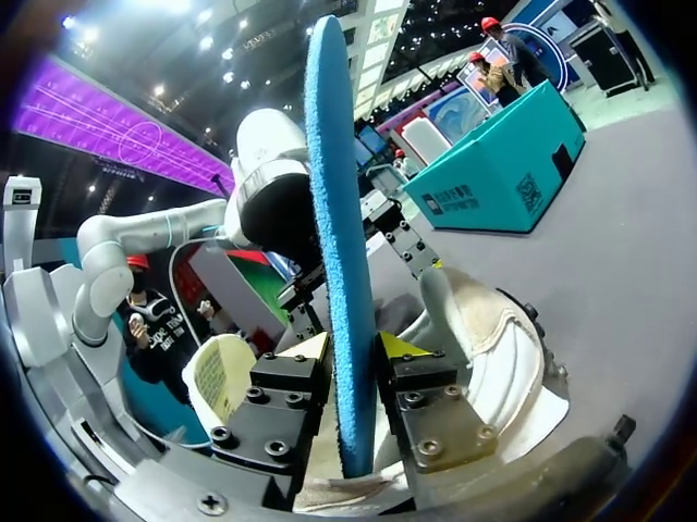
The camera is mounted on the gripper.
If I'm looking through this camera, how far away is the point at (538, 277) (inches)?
7.0
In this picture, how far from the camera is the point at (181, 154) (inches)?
200.9
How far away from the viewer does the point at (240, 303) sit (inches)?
183.3
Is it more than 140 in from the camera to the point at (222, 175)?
Yes
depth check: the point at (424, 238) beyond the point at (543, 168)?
Yes
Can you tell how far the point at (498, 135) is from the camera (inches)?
8.9
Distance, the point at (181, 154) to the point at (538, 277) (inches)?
309.3
